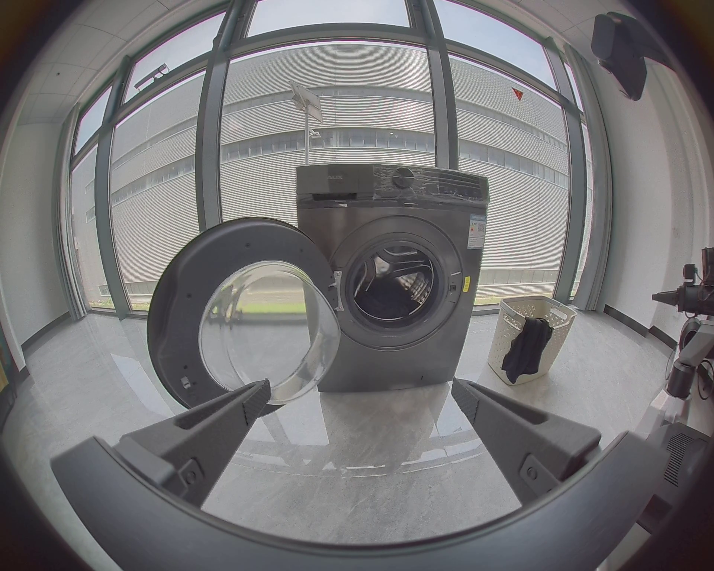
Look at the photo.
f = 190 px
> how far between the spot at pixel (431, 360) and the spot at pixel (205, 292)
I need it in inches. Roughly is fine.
29
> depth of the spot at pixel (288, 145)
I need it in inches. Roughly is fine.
38
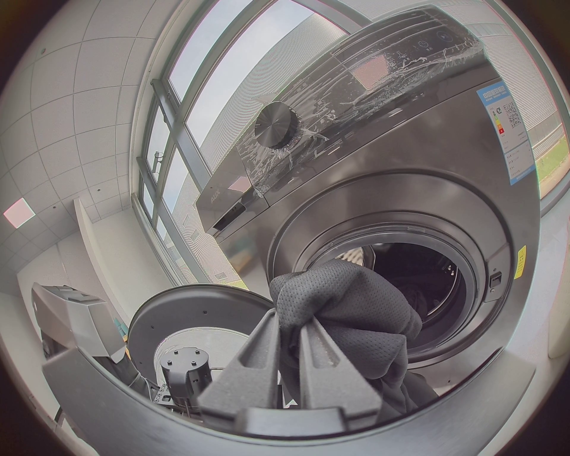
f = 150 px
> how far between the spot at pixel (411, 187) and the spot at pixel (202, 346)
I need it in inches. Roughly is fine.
16
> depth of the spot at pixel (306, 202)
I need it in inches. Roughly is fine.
8
